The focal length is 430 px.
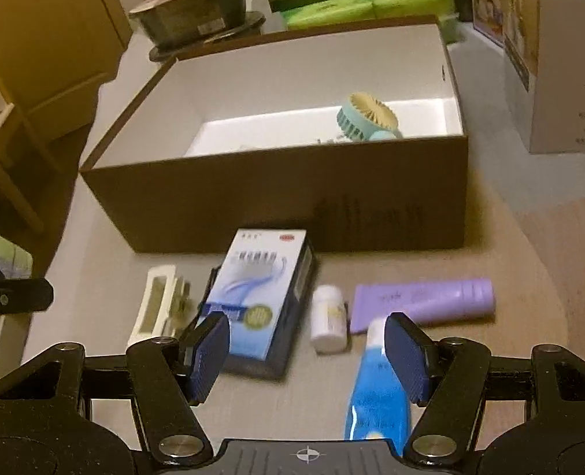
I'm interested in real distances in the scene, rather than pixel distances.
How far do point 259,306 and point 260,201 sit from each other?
0.09 m

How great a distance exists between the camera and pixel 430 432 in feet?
0.20

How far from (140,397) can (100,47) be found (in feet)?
6.69

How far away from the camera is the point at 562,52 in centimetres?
31.4

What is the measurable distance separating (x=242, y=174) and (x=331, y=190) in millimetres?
70

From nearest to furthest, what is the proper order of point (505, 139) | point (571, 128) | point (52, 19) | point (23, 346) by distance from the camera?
point (571, 128)
point (505, 139)
point (23, 346)
point (52, 19)

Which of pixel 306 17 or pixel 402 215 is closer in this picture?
pixel 402 215

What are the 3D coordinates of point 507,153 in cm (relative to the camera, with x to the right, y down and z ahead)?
(23.0, -8.8, 41.5)

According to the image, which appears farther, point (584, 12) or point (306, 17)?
point (306, 17)

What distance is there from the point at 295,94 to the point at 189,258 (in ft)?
0.85

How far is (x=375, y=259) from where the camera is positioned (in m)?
0.37

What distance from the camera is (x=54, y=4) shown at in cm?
149.9

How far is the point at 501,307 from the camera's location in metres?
0.31

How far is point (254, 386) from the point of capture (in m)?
0.32

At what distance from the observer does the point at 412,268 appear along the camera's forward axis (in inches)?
13.97

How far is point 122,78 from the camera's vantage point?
0.86 metres

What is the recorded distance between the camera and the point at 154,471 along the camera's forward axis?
5.5 centimetres

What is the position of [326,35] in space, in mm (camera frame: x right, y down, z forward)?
(39, -238, 470)

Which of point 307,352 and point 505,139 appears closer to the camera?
point 307,352

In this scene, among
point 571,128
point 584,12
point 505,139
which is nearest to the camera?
point 584,12

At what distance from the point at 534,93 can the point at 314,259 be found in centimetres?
26.7

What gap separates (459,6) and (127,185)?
0.63 m

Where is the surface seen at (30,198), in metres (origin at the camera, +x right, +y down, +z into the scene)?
(-1.118, -0.154, 1.595)
